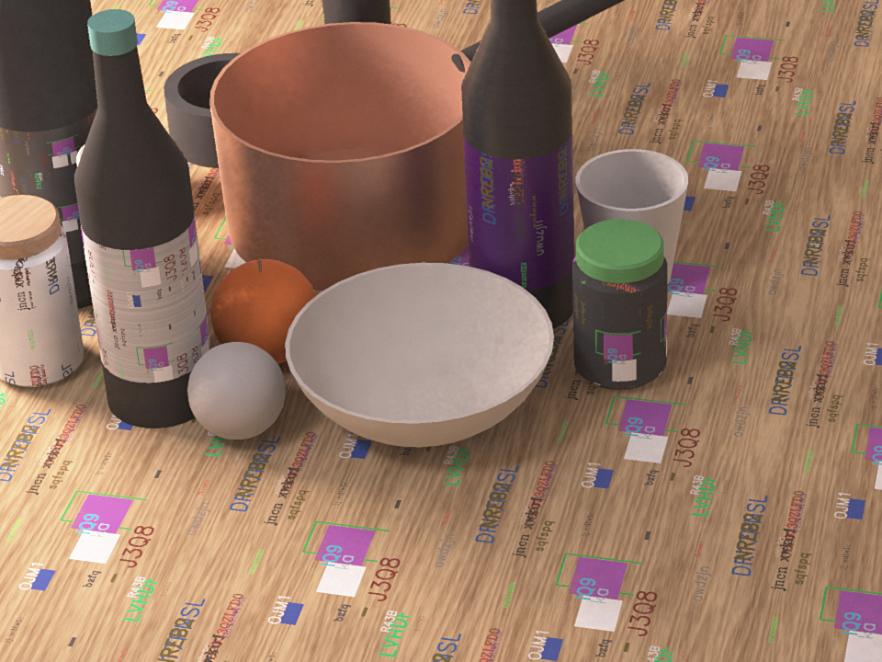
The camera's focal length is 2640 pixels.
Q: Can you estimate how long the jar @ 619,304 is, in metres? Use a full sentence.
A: In the real world, the longest dimension of the jar @ 619,304 is about 0.12 m.
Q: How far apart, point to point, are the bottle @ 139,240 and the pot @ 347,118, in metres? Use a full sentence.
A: The estimated distance from the pot @ 347,118 to the bottle @ 139,240 is 0.39 m.
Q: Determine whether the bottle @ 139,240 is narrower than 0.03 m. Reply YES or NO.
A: NO.
